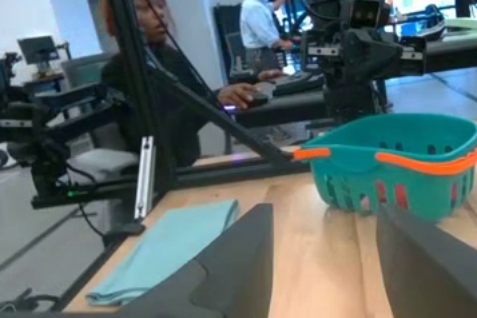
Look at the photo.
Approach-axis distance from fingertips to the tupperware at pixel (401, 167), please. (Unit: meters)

Estimated 0.353 m.

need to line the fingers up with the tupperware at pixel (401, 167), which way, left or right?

The answer is right.

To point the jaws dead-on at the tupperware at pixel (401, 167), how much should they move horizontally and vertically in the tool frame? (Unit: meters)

It's 0.113 m right and 0.143 m down.

